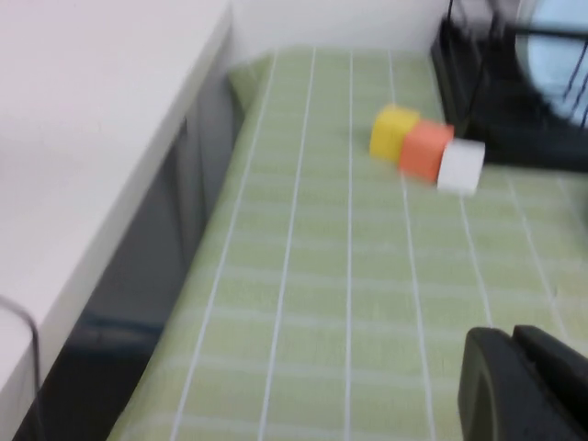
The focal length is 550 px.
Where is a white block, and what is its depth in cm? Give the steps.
Pixel: (462, 161)
Opposite edges: (455, 192), (467, 140)
Span in the image = √((467 - 455)² + (192 - 140)²) = 53 px
Physical span ≈ 4.7 cm
Depth = focal length · physical span / span in the image = 550 · 4.7 / 53 = 48.8 cm
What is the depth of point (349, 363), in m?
0.350
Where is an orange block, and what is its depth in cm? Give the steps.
Pixel: (425, 141)
Opposite edges: (416, 176), (433, 122)
Span in the image = √((433 - 416)² + (176 - 122)²) = 57 px
Physical span ≈ 5.2 cm
Depth = focal length · physical span / span in the image = 550 · 5.2 / 57 = 50.2 cm
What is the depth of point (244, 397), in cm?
32.8
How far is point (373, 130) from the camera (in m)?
0.530
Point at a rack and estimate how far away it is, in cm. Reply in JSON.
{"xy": [492, 106], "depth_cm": 55.9}
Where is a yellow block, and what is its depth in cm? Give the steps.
Pixel: (395, 121)
Opposite edges: (378, 156), (403, 108)
Span in the image = √((403 - 378)² + (156 - 108)²) = 54 px
Physical span ≈ 5.2 cm
Depth = focal length · physical span / span in the image = 550 · 5.2 / 54 = 53.0 cm
